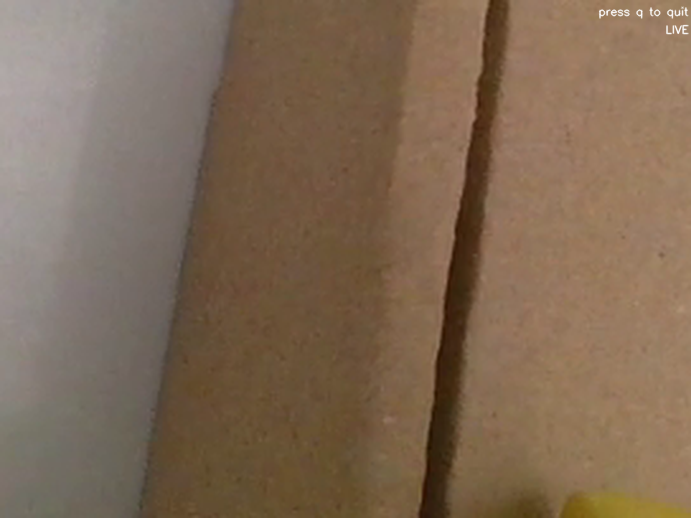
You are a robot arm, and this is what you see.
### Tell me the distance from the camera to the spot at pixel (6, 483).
The spot at pixel (6, 483) sits about 11.9 centimeters away.

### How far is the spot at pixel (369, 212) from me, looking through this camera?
About 9.5 centimeters from the camera.

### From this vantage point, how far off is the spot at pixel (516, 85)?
9.9 centimeters or so.

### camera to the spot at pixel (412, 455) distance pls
9.2 centimeters.

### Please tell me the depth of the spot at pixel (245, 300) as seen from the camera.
Approximately 11.4 centimeters.

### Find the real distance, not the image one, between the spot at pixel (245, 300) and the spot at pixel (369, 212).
The distance is about 2.5 centimeters.

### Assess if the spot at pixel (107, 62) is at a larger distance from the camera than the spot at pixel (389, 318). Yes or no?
Yes

